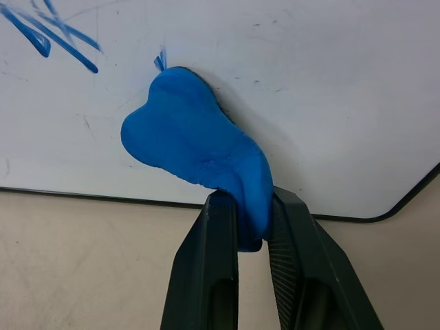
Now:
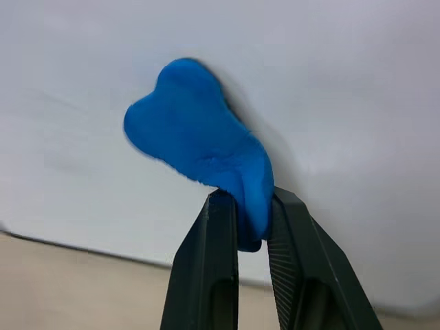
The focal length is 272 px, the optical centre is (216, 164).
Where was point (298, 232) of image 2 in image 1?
on the gripper
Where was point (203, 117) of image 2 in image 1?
moved
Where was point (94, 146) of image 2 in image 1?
out of view
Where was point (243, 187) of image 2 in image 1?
moved
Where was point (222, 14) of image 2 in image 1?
out of view
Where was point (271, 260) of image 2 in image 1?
on the gripper
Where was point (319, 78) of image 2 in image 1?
out of view
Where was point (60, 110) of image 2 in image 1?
out of view
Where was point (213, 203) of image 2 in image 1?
on the gripper
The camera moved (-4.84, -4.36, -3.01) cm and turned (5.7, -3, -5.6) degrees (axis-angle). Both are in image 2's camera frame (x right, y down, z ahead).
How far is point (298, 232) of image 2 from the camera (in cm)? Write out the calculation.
Match in image 1: it moves with the camera, so can't triangulate
Depth by eye ≈ 6.9 cm
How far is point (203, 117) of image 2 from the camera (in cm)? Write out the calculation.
Match in image 1: it moved, so can't triangulate
Depth by eye ≈ 9.2 cm
